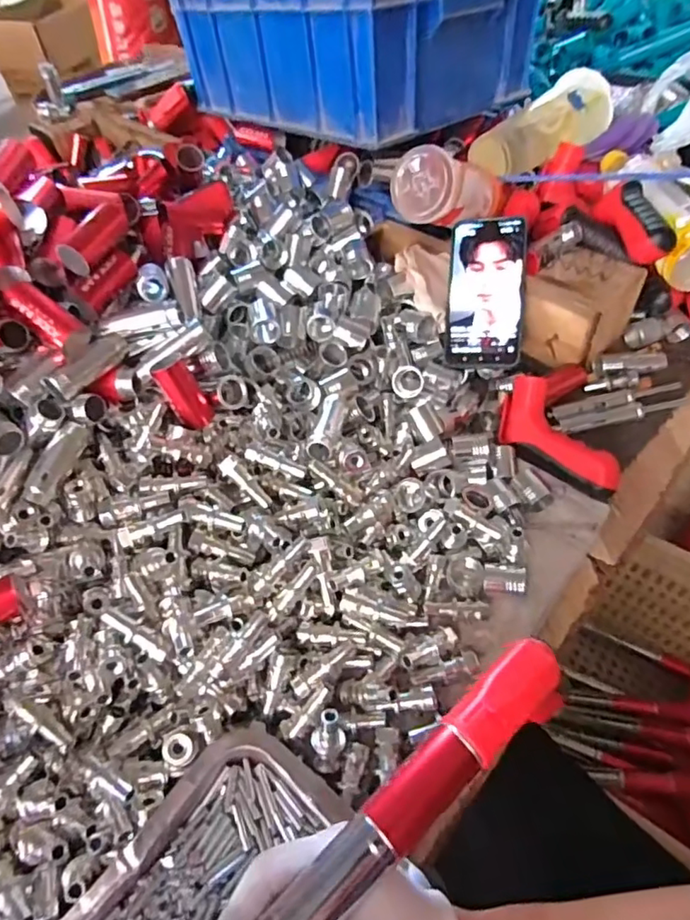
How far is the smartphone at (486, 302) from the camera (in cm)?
56.8
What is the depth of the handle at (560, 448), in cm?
51.5
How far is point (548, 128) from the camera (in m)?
0.631
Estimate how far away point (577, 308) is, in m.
0.553
